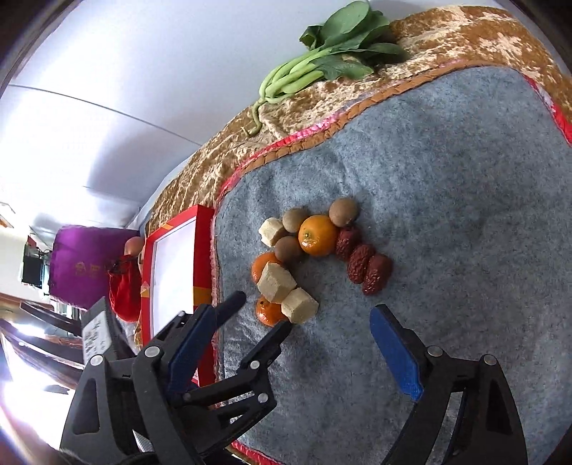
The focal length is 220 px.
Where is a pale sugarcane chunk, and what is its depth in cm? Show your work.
Location: (275, 284)
Opposite edges: (262, 271), (287, 295)
Size in the image = sqrt((287 - 262)**2 + (295 - 271)**2) = 35 px
Real size ~ 2.8 cm
Distance = focal length * real size / size in the image = 220 * 2.8 / 35 = 17.6 cm
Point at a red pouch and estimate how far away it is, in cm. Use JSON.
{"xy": [124, 273], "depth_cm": 42.7}
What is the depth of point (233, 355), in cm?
22.1
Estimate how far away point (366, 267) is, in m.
0.148
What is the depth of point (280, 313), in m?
0.182
